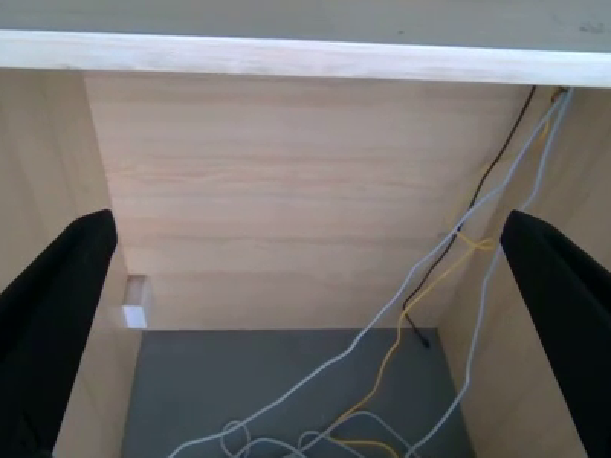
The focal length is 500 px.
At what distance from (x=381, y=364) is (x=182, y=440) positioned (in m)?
0.479

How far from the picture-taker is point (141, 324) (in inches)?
40.59

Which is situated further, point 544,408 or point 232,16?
point 544,408

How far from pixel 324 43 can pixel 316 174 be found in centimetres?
72.2

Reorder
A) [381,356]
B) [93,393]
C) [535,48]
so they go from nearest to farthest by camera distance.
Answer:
[535,48] < [93,393] < [381,356]

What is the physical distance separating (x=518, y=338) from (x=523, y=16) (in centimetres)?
81.0

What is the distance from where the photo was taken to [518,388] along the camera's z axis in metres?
0.955

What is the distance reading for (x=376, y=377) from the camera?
118.1 cm

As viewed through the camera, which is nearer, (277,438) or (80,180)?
(80,180)

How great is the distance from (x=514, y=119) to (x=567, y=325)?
2.850ft

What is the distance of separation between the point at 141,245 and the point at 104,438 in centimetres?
36.7

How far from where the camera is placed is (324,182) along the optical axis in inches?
37.22

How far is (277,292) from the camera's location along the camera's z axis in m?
1.150

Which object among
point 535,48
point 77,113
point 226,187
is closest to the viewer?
point 535,48

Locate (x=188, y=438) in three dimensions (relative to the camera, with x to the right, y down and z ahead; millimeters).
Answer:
(-246, 448, 1064)

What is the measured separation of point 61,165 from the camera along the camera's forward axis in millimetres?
667

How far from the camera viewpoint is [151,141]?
2.775 feet

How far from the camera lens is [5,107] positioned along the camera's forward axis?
1.649 ft

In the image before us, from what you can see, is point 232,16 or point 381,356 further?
point 381,356

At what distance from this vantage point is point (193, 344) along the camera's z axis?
1202mm

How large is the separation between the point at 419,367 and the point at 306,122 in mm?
666

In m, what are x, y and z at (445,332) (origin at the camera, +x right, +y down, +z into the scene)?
(0.336, 0.249, 1.237)

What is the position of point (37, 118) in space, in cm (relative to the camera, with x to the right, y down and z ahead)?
(-31.1, -12.9, 58.8)
